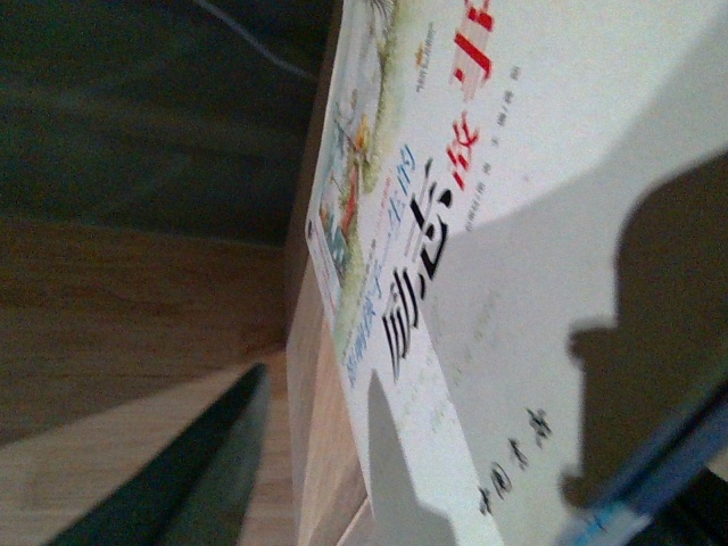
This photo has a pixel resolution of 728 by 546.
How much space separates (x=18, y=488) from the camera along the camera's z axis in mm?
263

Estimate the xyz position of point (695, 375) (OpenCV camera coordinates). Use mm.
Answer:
(47, 14, 63)

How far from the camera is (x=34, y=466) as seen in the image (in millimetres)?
273

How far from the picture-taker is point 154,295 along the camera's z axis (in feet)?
1.36

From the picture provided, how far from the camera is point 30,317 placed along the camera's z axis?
353 millimetres

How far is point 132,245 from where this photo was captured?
1.513ft

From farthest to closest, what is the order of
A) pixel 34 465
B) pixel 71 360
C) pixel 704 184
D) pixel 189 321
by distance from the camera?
pixel 189 321 → pixel 71 360 → pixel 34 465 → pixel 704 184

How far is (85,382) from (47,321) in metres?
0.07

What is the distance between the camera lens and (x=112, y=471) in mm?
285

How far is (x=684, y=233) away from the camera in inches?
2.51

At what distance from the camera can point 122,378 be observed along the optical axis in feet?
1.11

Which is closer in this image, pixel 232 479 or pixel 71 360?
pixel 232 479

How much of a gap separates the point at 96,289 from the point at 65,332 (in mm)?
56

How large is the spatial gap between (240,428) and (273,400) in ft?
0.97

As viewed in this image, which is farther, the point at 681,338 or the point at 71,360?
the point at 71,360

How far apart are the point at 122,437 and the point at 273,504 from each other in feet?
0.37

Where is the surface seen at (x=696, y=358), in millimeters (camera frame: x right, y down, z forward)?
(47, 11, 63)
